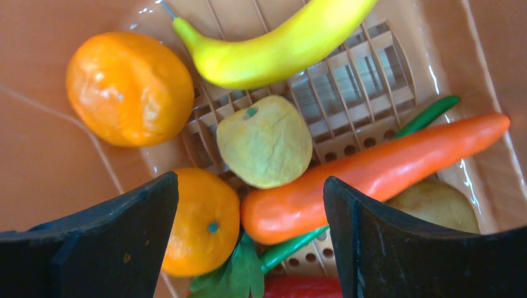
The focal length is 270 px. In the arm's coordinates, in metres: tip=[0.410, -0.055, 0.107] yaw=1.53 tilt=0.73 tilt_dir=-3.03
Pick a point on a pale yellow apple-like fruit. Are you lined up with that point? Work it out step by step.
Pale yellow apple-like fruit: pixel (264, 149)
Going straight down, the gripper lands at: (254, 173)
Offset right in the picture ≈ 0.006 m
Offset up in the picture ≈ 0.015 m
Picture right, in the arm's axes = (cos(yaw), sin(yaw)) = (cos(1.53), sin(1.53)) = (0.041, 0.999)
Picture up, in the arm's axes = (-sin(yaw), cos(yaw)) = (-0.999, 0.041)
Move = offset right · picture right + offset up · picture up = 0.006 · (0.041, 0.999) + 0.015 · (-0.999, 0.041) = (-0.015, 0.007) m
New position = tip + move = (0.410, -0.055) + (-0.015, 0.007) = (0.395, -0.048) m
Length of the move = √((-0.015)² + 0.007²) = 0.017 m
Lined up (within 0.02 m)? 0.017 < 0.02, so yes
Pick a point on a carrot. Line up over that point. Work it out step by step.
Carrot: pixel (373, 174)
Going straight down, the gripper lands at: (254, 173)
Offset right in the picture ≈ 0.072 m
Offset up in the picture ≈ -0.002 m
Picture right, in the arm's axes = (cos(yaw), sin(yaw)) = (cos(1.53), sin(1.53)) = (0.041, 0.999)
Picture up, in the arm's axes = (-sin(yaw), cos(yaw)) = (-0.999, 0.041)
Move = offset right · picture right + offset up · picture up = 0.072 · (0.041, 0.999) + (-0.002) · (-0.999, 0.041) = (0.005, 0.072) m
New position = tip + move = (0.410, -0.055) + (0.005, 0.072) = (0.415, 0.017) m
Length of the move = √(0.005² + 0.072²) = 0.072 m
Lined up already (within 0.02 m)? 0.072 ≥ 0.02, so no
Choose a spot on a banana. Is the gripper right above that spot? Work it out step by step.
Banana: pixel (279, 43)
Going straight down, the gripper lands at: (254, 173)
Offset right in the picture ≈ 0.014 m
Offset up in the picture ≈ 0.079 m
Picture right, in the arm's axes = (cos(yaw), sin(yaw)) = (cos(1.53), sin(1.53)) = (0.041, 0.999)
Picture up, in the arm's axes = (-sin(yaw), cos(yaw)) = (-0.999, 0.041)
Move = offset right · picture right + offset up · picture up = 0.014 · (0.041, 0.999) + 0.079 · (-0.999, 0.041) = (-0.078, 0.017) m
New position = tip + move = (0.410, -0.055) + (-0.078, 0.017) = (0.332, -0.038) m
Length of the move = √((-0.078)² + 0.017²) = 0.080 m
Lined up (within 0.02 m)? 0.080 ≥ 0.02, so no
